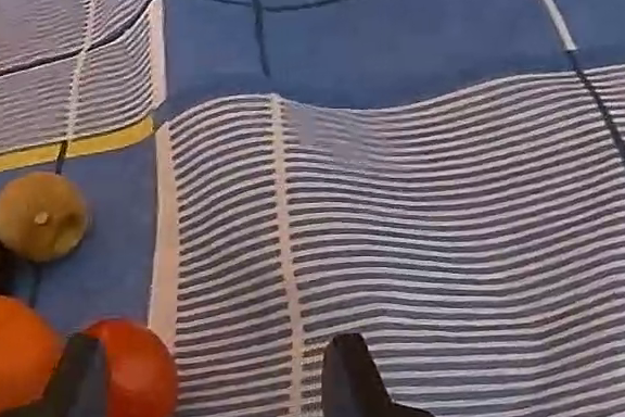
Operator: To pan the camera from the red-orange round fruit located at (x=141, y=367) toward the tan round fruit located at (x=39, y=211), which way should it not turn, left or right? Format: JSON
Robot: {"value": "right"}
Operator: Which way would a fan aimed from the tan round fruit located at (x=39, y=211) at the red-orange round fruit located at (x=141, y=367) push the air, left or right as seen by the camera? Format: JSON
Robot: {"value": "right"}
